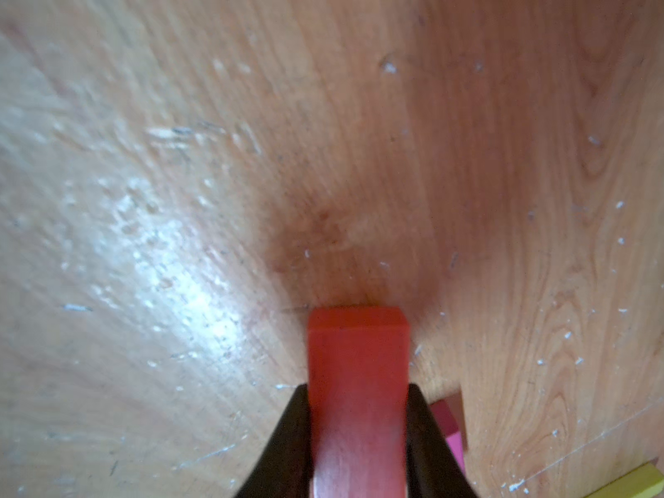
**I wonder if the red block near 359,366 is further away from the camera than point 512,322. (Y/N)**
N.

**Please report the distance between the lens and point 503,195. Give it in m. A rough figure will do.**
Approximately 0.09m.

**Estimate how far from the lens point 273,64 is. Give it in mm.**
Approximately 62mm.

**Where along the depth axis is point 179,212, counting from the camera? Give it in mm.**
Approximately 73mm.

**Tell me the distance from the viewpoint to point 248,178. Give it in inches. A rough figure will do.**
Approximately 3in.

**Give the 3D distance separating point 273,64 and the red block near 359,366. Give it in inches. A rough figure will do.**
Approximately 3in.

